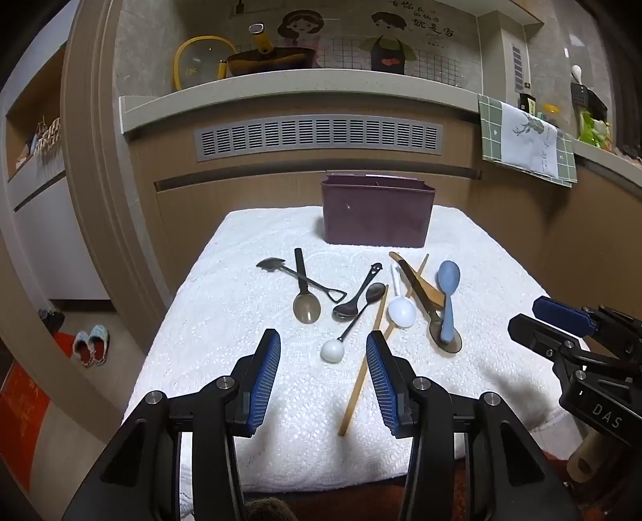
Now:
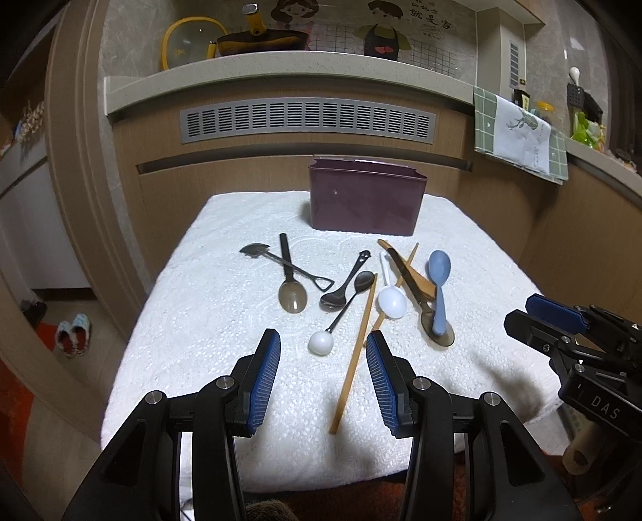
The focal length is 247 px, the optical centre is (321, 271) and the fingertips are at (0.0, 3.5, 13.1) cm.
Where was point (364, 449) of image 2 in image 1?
[371, 451]
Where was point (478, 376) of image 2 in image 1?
[485, 382]
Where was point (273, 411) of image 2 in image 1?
[285, 414]
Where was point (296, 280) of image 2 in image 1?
[310, 292]
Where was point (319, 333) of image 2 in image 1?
[331, 342]
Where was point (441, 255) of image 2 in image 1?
[450, 265]
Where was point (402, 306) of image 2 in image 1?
[411, 315]
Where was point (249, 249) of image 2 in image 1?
[265, 263]
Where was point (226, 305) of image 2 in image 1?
[243, 316]
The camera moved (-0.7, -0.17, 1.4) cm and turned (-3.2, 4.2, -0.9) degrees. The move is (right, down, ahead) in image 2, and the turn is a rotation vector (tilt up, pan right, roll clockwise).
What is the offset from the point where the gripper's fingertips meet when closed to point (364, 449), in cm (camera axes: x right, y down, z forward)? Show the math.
In image 1: (371, 451)
Lens distortion: too large to triangulate
Depth by eye ≈ 14.7 cm
Right of the camera ≈ 3.2 cm
Down from the camera ≈ 13.3 cm
From the fingertips = (right, down, depth) - fingertips = (3.2, 13.3, 14.7) - (0.0, 3.5, 13.1) = (3.2, 9.8, 1.6) cm
Between the fingers? no
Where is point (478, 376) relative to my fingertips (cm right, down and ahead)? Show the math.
In image 1: (485, 382)
Lens distortion: too large to triangulate
Depth by eye ≈ 19.1 cm
Right of the camera ≈ 15.3 cm
Down from the camera ≈ 10.4 cm
From the fingertips = (right, down, depth) - fingertips = (15.3, 10.4, 19.1) - (0.0, 3.5, 13.1) = (15.3, 6.9, 6.0) cm
Between the fingers? no
